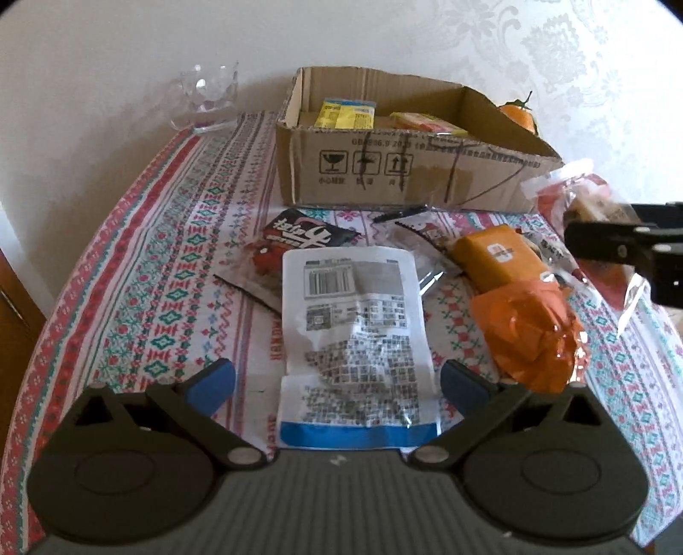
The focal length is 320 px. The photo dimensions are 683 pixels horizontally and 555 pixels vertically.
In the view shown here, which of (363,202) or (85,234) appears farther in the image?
(85,234)

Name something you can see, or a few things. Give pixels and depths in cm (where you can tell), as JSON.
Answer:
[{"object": "clear glass", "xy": [207, 98]}, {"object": "white printed pouch", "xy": [354, 333], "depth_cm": 15.3}, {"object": "black-red packet", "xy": [299, 243], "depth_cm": 19.9}, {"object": "patterned tablecloth", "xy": [150, 256], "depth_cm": 20.8}]

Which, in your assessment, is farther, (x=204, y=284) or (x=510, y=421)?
(x=204, y=284)

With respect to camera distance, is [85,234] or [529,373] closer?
[529,373]

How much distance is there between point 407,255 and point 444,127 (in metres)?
0.224

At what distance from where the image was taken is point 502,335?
15.8 centimetres

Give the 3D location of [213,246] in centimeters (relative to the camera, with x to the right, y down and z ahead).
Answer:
(-9.1, -2.9, 21.8)

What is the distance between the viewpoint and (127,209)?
24.7 cm

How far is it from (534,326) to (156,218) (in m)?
0.293

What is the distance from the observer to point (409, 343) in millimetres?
153

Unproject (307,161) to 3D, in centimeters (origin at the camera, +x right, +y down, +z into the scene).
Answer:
(-2.3, -9.0, 21.7)

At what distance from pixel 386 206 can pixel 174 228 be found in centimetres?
17.2

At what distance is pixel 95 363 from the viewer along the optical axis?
14.5 centimetres

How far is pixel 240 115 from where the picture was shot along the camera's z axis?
0.416 meters

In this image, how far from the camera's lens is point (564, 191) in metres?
0.130

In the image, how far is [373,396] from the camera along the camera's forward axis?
0.140 m

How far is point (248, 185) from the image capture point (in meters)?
0.277
